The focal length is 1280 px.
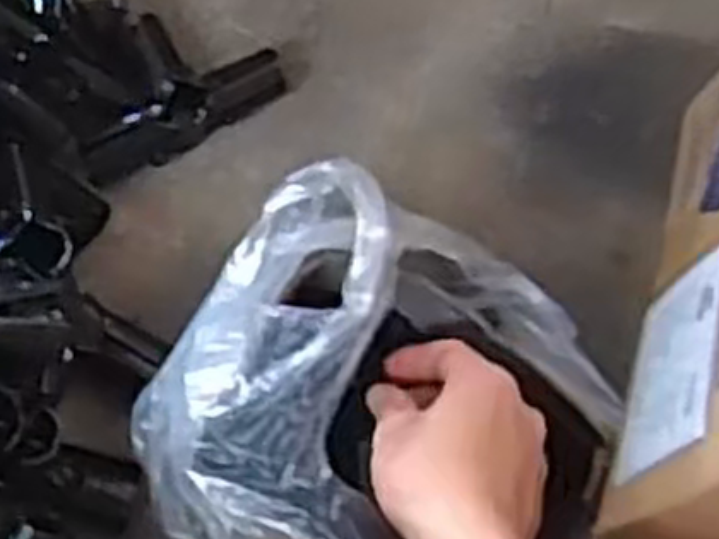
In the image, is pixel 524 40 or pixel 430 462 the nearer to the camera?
pixel 430 462

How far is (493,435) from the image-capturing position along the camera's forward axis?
1.903ft

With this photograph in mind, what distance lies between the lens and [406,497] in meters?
0.566

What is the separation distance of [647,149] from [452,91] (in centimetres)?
12.5

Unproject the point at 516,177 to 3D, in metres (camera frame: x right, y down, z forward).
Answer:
(0.097, -0.058, 0.824)

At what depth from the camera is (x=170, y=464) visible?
62.6 cm

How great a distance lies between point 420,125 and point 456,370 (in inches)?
8.69

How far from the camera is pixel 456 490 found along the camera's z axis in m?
0.554

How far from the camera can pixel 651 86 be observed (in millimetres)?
851

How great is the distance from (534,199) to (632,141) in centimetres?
7.3

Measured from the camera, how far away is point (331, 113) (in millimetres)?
796

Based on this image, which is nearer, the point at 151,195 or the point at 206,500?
the point at 206,500

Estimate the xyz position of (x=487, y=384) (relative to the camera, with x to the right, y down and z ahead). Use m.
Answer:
(0.058, 0.053, 0.611)

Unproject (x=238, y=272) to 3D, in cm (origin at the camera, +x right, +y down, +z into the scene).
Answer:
(-6.0, 0.2, 63.4)

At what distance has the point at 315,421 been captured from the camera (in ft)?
1.942

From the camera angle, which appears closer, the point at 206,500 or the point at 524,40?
the point at 206,500

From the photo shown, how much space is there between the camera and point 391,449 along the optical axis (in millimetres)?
600

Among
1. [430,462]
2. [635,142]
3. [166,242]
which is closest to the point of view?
[430,462]

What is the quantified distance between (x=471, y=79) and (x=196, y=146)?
0.186 m

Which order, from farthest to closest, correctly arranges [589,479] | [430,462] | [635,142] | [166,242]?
[635,142] → [166,242] → [589,479] → [430,462]

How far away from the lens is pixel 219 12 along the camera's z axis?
82.3cm

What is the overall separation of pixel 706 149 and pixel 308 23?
265 mm

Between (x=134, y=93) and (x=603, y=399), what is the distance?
31.6 cm
